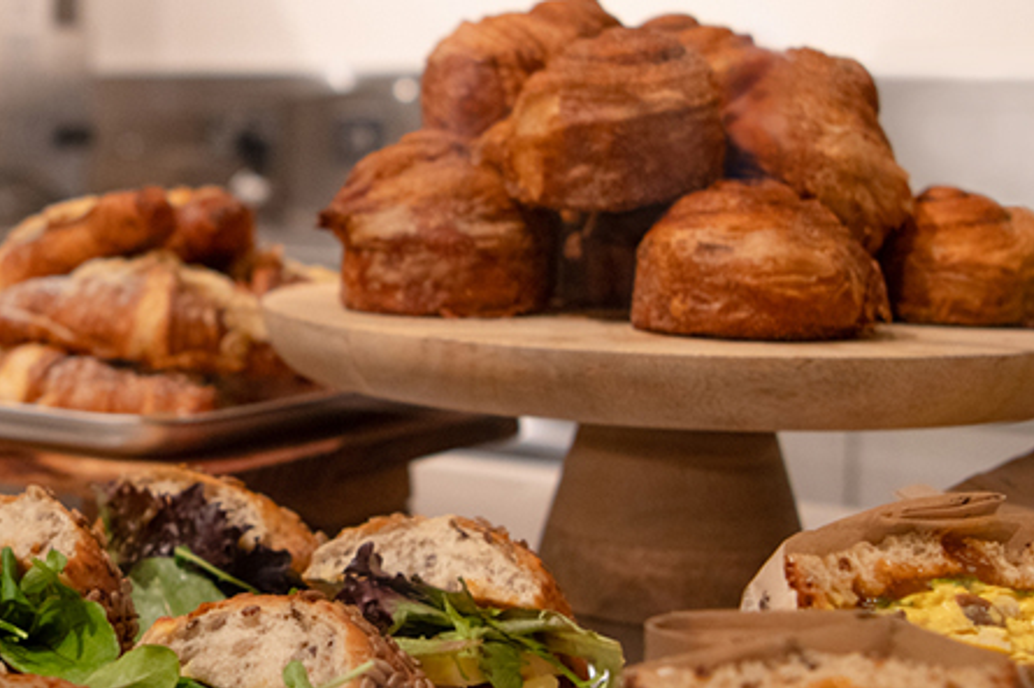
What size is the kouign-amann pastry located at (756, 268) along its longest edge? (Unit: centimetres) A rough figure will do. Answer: around 9cm
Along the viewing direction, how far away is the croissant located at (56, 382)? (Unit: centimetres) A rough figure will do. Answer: around 93cm
